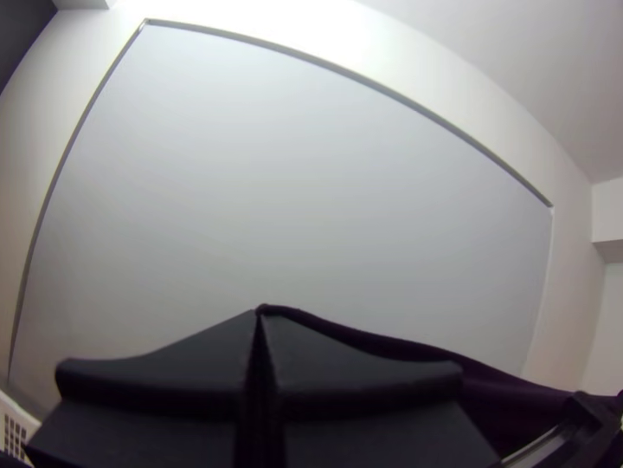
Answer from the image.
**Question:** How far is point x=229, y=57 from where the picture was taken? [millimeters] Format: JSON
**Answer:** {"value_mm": 824}

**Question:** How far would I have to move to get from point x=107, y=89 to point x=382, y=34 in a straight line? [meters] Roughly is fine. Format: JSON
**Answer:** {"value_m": 1.02}

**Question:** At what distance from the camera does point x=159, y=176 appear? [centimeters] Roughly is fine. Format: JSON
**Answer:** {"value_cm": 74}

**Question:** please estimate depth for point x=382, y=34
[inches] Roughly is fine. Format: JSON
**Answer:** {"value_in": 38}

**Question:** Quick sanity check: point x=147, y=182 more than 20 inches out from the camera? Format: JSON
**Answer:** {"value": true}

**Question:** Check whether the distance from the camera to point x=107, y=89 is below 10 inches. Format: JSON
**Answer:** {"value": false}

